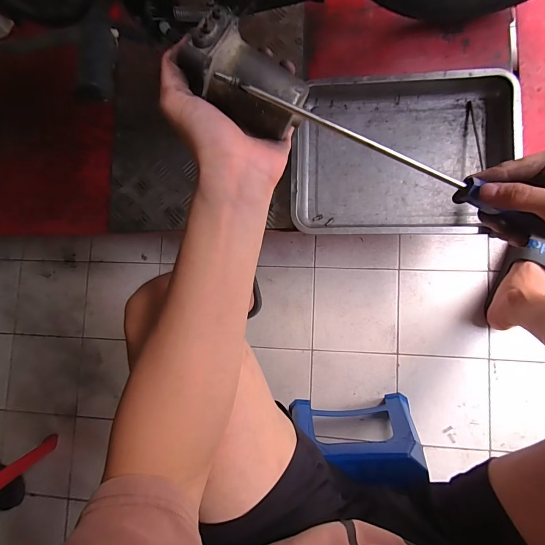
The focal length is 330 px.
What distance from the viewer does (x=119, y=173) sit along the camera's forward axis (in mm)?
706

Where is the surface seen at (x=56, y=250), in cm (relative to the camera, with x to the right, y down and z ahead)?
(-58.5, -5.7, 92.2)

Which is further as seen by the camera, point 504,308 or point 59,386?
point 59,386

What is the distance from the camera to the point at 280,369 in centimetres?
78.7

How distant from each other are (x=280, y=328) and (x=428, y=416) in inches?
15.51

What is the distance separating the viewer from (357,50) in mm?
654

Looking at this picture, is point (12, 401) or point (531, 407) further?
point (12, 401)

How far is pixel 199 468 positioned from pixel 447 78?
2.300 ft

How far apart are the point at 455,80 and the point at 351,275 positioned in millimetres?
436

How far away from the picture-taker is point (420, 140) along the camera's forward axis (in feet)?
2.028

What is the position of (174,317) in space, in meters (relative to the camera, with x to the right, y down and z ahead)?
(-0.072, 0.034, 0.247)

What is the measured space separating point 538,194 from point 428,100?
493mm

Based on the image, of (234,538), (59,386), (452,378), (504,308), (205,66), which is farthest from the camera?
(59,386)

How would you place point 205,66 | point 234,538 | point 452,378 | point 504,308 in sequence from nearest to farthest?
point 205,66, point 234,538, point 504,308, point 452,378

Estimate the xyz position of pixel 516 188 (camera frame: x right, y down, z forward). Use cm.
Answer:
(17.9, -6.1, 23.4)

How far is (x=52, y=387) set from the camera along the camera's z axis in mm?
864

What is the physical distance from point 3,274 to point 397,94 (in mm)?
1108

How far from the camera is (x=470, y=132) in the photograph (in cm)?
59.8

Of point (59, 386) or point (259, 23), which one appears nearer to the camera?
point (259, 23)

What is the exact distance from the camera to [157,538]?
205mm

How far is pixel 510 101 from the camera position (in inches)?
21.85

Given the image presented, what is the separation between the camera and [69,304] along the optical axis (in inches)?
34.95

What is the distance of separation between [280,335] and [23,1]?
69.1 centimetres
